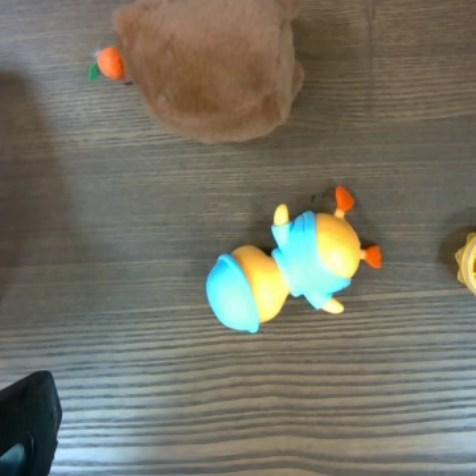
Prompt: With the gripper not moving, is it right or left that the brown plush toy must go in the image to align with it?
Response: right

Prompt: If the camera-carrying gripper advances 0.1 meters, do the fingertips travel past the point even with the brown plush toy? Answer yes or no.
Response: no

